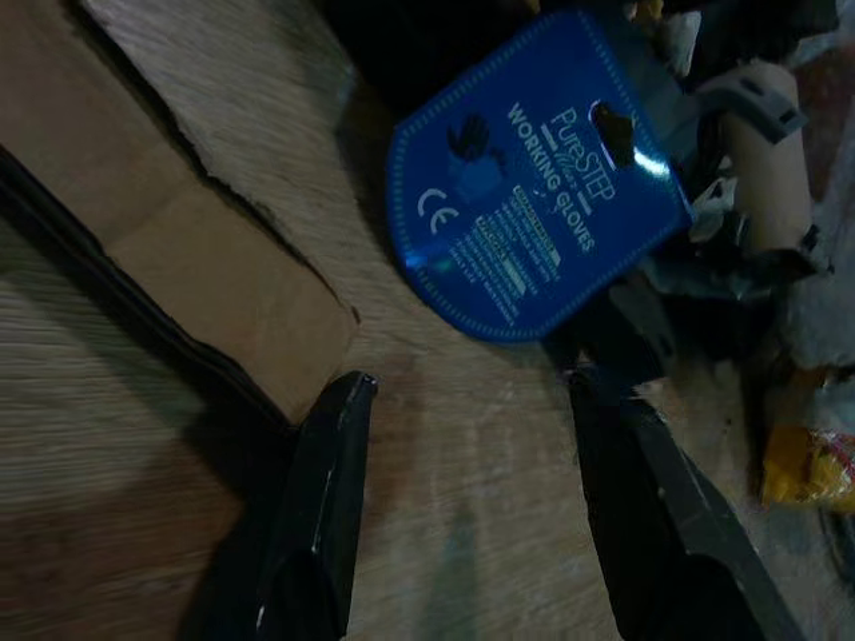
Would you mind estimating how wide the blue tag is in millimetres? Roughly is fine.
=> 68 mm
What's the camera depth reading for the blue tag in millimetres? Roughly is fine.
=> 126 mm
